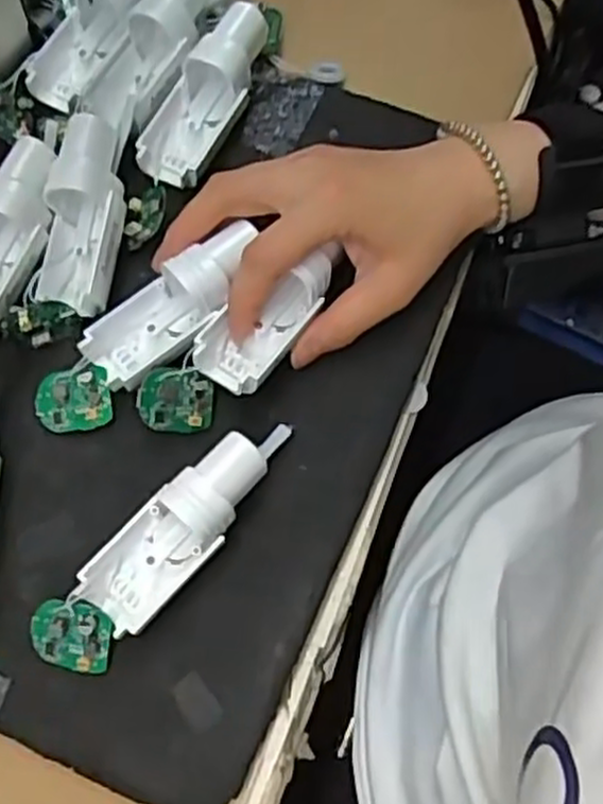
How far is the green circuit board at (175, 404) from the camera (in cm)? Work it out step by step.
Endpoints: (135, 399), (215, 399)
Actual size: about 3.5 cm
Size in pixels = 215 - 135 = 80 px
Focal length: about 810 px
Depth = focal length * actual size / size in pixels = 810 * 3.5 / 80 = 35.4 cm
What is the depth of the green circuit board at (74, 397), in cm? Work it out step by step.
Endpoints: (34, 398), (112, 398)
Actual size: about 3.6 cm
Size in pixels = 112 - 34 = 78 px
Depth = focal length * actual size / size in pixels = 810 * 3.6 / 78 = 37.4 cm
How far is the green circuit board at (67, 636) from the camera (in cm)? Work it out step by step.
Endpoints: (30, 636), (112, 636)
Actual size: about 3.4 cm
Size in pixels = 112 - 30 = 82 px
Depth = focal length * actual size / size in pixels = 810 * 3.4 / 82 = 33.6 cm
